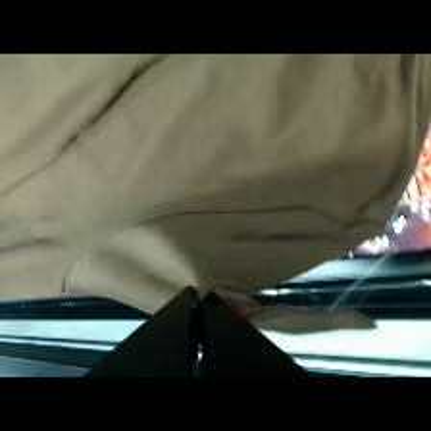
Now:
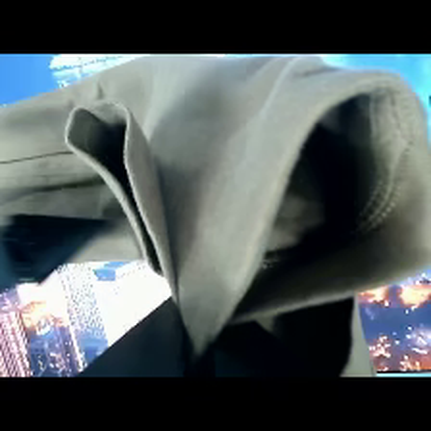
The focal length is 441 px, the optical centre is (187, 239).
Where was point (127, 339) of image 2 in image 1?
on the gripper
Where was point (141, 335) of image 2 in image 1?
on the gripper
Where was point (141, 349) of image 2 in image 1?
on the gripper
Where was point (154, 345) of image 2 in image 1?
on the gripper
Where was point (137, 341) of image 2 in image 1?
on the gripper
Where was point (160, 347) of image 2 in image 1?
on the gripper
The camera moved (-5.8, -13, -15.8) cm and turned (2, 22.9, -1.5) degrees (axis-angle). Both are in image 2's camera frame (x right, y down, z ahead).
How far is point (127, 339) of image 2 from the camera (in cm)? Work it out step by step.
In image 1: it moves with the camera, so can't triangulate
Depth: about 13.9 cm
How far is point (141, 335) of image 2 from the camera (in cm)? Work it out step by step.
In image 1: it moves with the camera, so can't triangulate
Depth: about 14.1 cm
